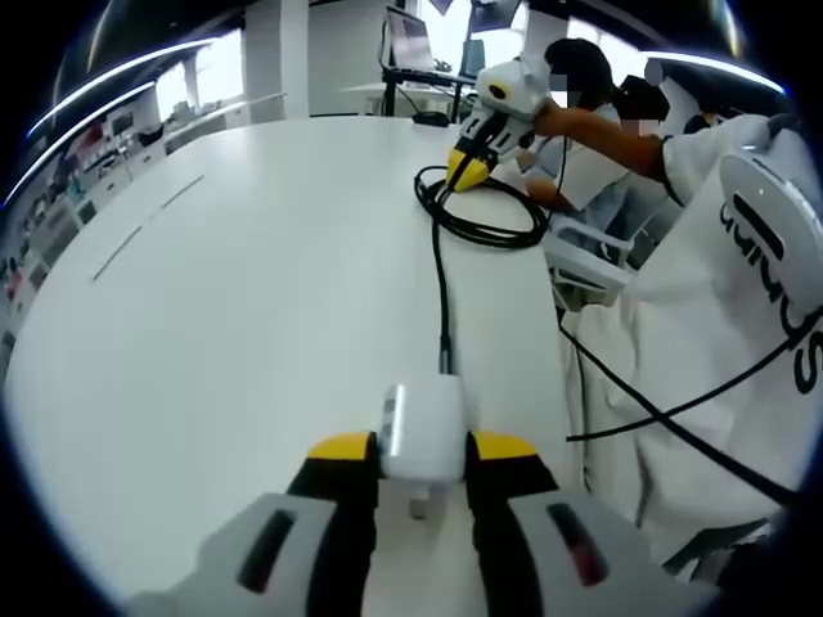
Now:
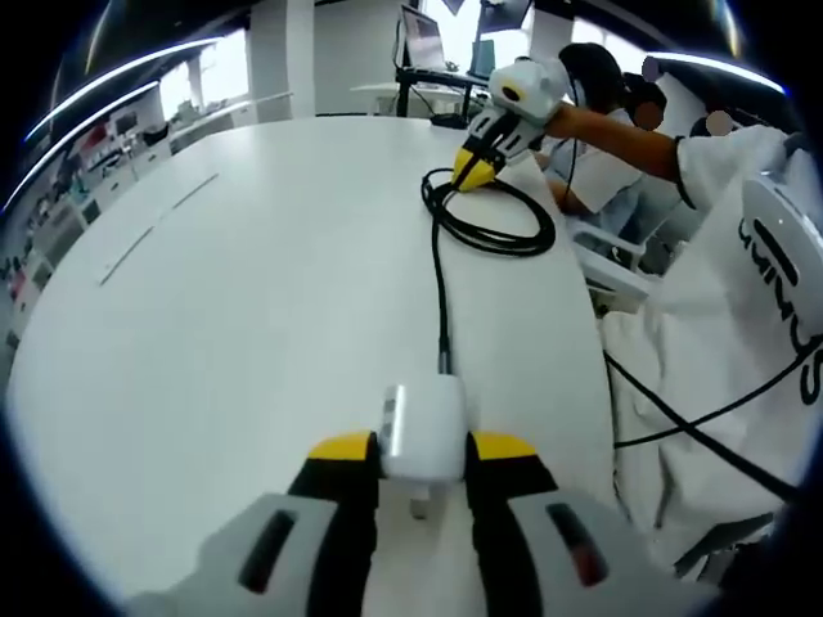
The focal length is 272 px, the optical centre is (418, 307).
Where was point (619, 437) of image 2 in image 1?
[587, 430]
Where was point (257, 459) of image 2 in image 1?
[218, 426]
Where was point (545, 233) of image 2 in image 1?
moved
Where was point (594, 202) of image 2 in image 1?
[579, 198]
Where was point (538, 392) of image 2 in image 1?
[483, 374]
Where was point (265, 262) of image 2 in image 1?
[240, 255]
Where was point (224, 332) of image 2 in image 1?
[200, 316]
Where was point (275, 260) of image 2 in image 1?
[249, 252]
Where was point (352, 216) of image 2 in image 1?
[322, 211]
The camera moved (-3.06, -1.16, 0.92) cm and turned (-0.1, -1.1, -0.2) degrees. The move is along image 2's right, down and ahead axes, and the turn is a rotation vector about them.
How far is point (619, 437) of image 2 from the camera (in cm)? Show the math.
In image 1: (587, 430)
Lens distortion: too large to triangulate
Estimated depth ≈ 20.2 cm
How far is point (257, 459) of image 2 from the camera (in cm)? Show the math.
In image 1: (218, 426)
Lens distortion: too large to triangulate
Estimated depth ≈ 11.0 cm
